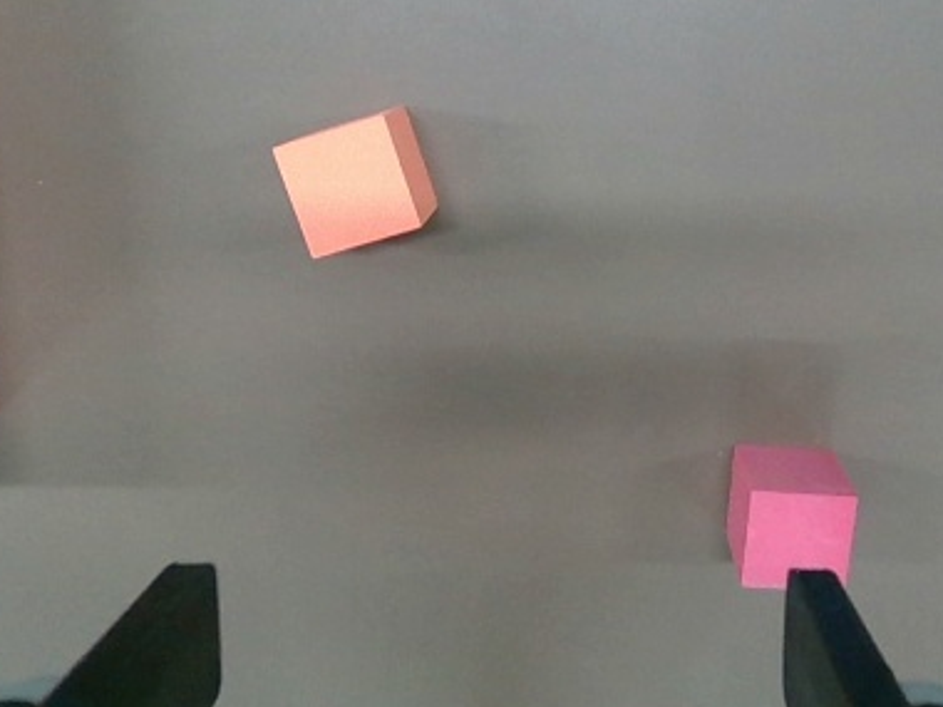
- the resting block at pixel column 356, row 179 forward distance from tips along the gripper's axis: 322 mm
- the resting block at pixel column 356, row 179 L-R distance from jaws: left by 95 mm
- the resting block at pixel column 356, row 179 height off gripper centerline, wrist view: up by 58 mm
